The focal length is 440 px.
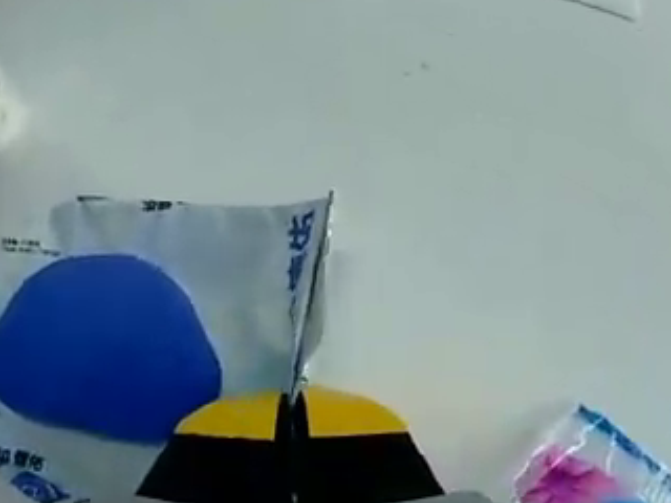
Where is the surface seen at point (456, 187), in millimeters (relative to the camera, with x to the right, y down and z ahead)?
(48, -24, 170)

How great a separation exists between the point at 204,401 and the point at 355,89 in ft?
0.501

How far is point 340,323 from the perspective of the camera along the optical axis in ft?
0.499

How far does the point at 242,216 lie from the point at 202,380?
0.062 metres

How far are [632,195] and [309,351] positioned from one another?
0.471 ft

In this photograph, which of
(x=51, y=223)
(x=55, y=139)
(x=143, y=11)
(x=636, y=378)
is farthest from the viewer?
(x=143, y=11)

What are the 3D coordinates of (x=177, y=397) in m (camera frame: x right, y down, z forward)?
(-0.051, 0.050, 0.136)

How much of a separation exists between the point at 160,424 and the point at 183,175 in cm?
11.3

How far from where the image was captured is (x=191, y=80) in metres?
0.224

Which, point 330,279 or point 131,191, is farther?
point 131,191

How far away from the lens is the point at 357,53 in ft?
0.703

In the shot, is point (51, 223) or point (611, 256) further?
point (51, 223)

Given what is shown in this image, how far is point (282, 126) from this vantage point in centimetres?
19.7

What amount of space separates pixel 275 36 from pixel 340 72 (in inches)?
2.14

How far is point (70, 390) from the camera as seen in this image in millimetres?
139

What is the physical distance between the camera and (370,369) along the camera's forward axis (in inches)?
5.65

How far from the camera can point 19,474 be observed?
0.424 feet

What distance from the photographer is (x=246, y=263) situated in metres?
0.155

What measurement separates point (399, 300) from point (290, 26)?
0.575ft

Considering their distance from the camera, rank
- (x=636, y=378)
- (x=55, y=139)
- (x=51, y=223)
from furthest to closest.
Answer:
(x=55, y=139) > (x=51, y=223) > (x=636, y=378)

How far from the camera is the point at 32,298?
6.09 inches

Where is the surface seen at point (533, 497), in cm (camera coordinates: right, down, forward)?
(6.1, 7.6, 10.9)

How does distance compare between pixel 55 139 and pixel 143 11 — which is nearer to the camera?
pixel 55 139
